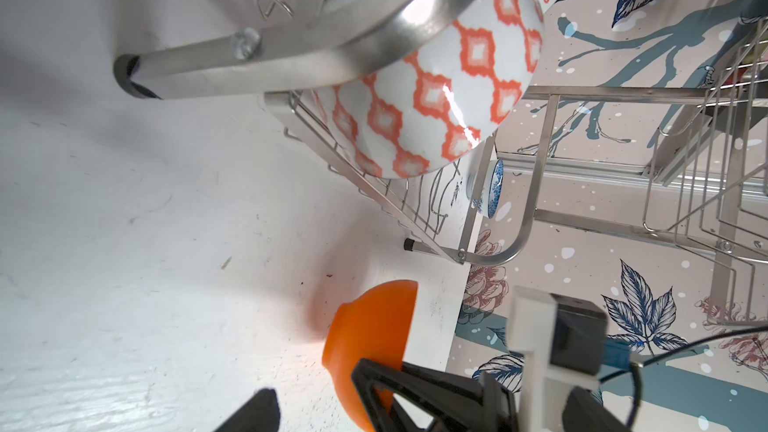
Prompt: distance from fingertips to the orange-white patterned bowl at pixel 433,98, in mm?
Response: 97 millimeters

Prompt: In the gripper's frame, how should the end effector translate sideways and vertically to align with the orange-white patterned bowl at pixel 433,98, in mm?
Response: right: 6 millimeters, up: 80 millimeters

